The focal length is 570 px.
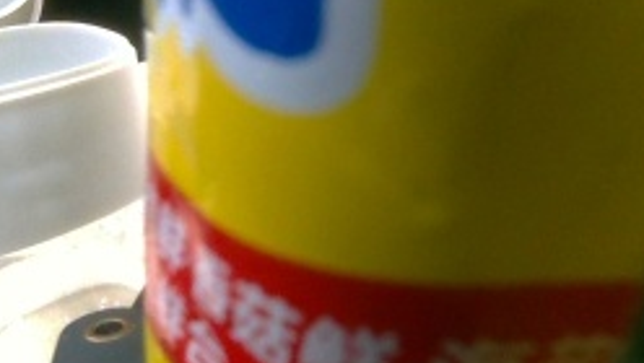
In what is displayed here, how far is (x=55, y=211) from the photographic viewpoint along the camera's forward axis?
0.432 feet

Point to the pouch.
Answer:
(442, 203)

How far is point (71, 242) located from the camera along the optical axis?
13.9 centimetres

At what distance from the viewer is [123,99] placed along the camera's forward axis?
136 millimetres

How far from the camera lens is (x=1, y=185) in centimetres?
12.4

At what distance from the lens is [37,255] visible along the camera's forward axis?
0.450ft

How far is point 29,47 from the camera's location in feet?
0.569

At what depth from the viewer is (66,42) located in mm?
167
